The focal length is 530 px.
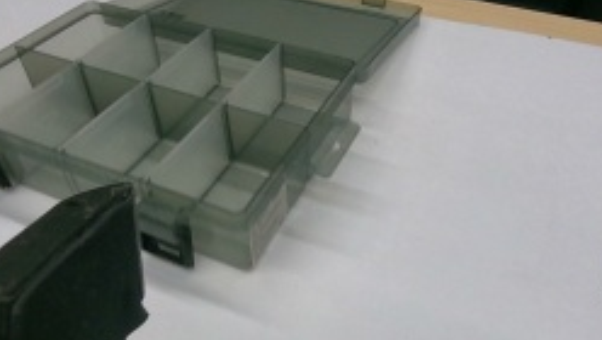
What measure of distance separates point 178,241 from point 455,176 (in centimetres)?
15.0

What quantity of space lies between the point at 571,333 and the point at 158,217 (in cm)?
18.0

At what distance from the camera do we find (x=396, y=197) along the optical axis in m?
0.274

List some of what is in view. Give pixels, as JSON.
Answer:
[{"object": "wooden strip", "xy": [591, 20]}]

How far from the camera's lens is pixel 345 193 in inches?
10.97

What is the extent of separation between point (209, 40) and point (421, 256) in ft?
0.611

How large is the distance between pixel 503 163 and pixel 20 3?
0.408 metres

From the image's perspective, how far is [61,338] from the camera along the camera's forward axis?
6.7 cm

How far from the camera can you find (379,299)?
0.230 meters

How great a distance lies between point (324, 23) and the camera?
410mm

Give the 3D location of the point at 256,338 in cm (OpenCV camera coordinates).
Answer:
(-1.8, 7.0, 21.9)

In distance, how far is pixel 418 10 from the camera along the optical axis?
1.315 ft

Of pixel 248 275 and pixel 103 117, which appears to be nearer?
pixel 248 275

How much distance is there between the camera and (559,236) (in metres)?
0.252

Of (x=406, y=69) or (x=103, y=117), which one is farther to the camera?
(x=406, y=69)

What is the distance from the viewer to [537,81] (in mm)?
346

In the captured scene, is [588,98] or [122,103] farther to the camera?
[588,98]

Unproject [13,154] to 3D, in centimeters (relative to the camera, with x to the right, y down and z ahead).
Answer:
(-14.0, -0.8, 26.3)
